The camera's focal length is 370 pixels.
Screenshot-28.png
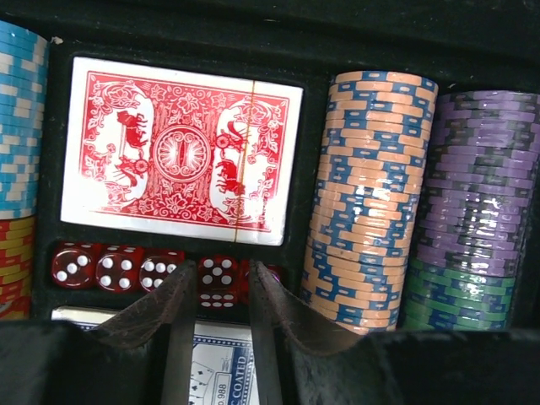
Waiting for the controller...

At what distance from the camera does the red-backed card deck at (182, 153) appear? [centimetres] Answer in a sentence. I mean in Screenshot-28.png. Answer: The camera is 14.5 centimeters from the red-backed card deck at (182, 153).
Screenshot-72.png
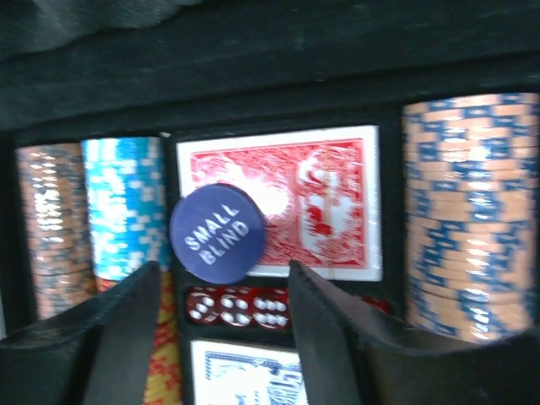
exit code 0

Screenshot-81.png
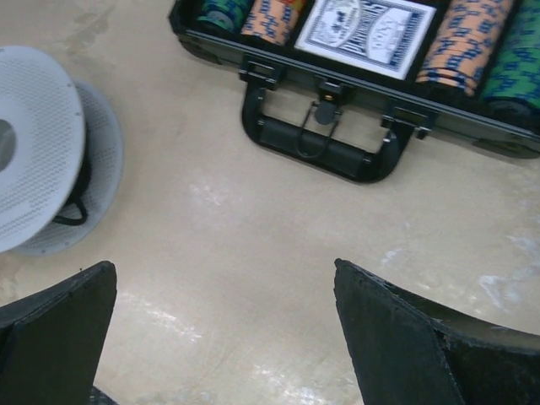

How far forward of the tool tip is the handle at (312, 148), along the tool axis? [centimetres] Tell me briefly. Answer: Estimated 16.0 centimeters.
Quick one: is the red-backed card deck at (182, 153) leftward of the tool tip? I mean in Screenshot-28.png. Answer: yes
